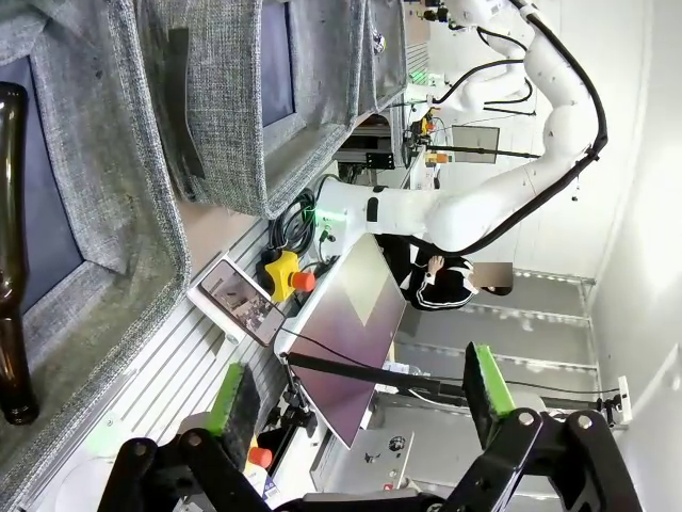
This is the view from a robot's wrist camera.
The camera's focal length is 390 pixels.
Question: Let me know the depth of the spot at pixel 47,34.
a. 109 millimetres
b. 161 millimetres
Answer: b

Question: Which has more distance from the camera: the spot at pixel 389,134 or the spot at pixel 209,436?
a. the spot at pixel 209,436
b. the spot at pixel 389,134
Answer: b

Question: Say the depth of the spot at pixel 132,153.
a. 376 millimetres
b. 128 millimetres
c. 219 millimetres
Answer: c

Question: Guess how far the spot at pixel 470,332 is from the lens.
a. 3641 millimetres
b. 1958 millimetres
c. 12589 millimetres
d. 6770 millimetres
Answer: a

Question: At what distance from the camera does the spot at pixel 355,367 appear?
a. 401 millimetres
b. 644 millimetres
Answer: b

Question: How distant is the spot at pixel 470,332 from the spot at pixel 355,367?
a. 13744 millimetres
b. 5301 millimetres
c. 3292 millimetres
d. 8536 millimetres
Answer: c

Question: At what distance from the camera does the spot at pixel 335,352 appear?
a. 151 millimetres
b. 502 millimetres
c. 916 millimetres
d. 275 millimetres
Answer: c

